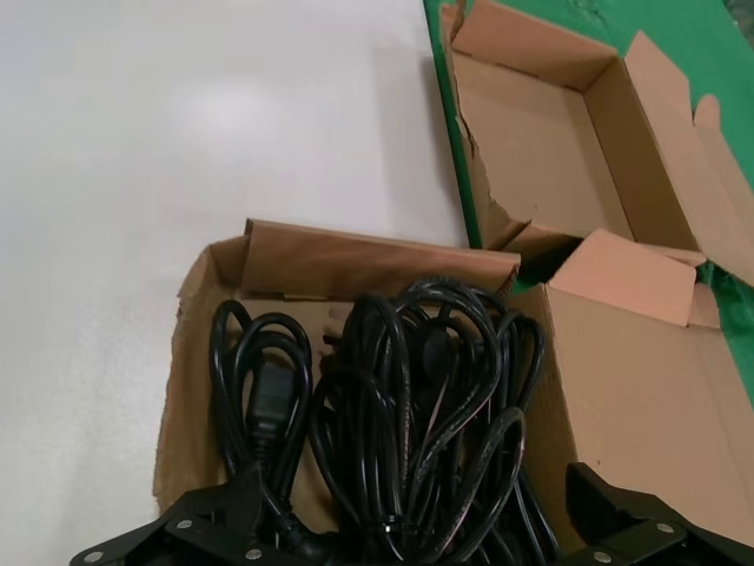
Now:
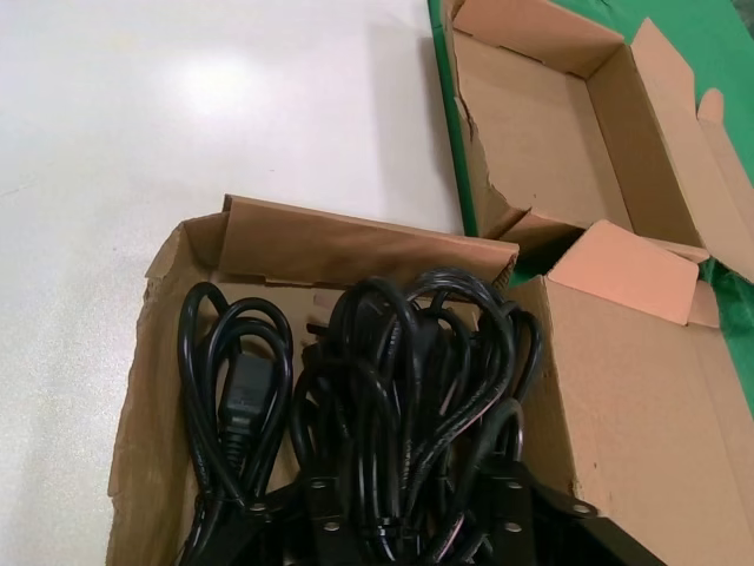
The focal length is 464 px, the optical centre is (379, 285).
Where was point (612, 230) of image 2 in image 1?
[609, 238]
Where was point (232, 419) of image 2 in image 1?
[259, 424]
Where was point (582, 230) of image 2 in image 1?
[580, 239]
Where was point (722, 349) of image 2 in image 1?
[723, 348]
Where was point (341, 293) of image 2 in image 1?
[352, 305]
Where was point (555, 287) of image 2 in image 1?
[556, 293]
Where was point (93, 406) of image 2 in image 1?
[131, 416]
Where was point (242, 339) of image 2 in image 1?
[264, 351]
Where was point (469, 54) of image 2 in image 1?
[469, 73]
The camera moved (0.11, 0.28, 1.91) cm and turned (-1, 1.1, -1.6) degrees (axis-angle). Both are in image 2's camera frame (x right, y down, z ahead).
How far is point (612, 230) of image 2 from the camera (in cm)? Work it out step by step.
Match in image 1: (609, 238)
Lens distortion: small
Without the rotation = (609, 238) rotated by (1, -1.1, 1.6) degrees = (600, 237)
Parallax in x = 600 - 612 = -12 px
Pixels from centre = 600 - 379 = 221 px
Depth = (focal length * move right - pixels from centre * move ahead) / parallax = (464 * 0.11 - 221 * 1.91) / (-12) = (51.04 - 422.11) / (-12) = -371.07 / (-12) = 30.9 cm
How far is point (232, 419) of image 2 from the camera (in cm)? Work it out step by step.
Match in image 1: (259, 424)
Lens distortion: small
Without the rotation = (259, 424) rotated by (1, -1.1, 1.6) degrees = (246, 412)
Parallax in x = 246 - 232 = 14 px
Pixels from centre = 246 - 379 = -133 px
Depth = (focal length * move right - pixels from centre * move ahead) / parallax = (464 * 0.11 - (-133) * 1.91) / 14 = (51.04 - (-254.03)) / 14 = 305.07 / 14 = 21.8 cm
